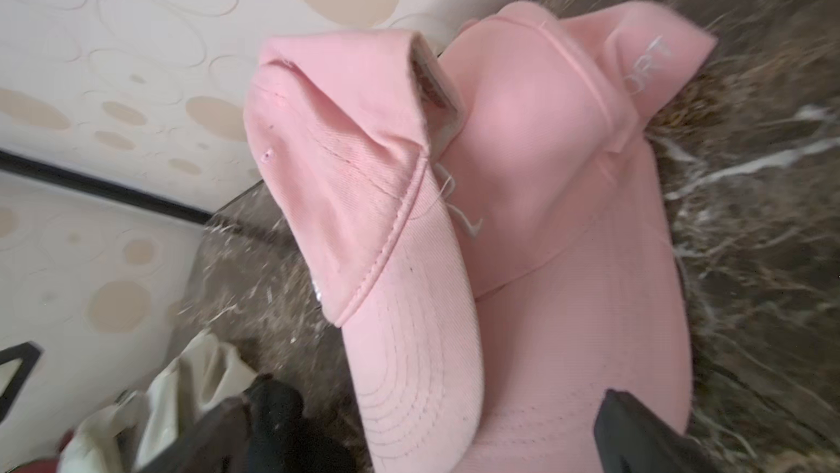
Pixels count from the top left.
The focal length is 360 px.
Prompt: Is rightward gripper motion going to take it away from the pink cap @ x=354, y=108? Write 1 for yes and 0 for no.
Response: 1

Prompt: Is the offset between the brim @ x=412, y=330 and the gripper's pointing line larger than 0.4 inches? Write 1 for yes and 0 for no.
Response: 1

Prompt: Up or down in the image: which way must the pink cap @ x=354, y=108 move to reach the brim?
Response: Down.

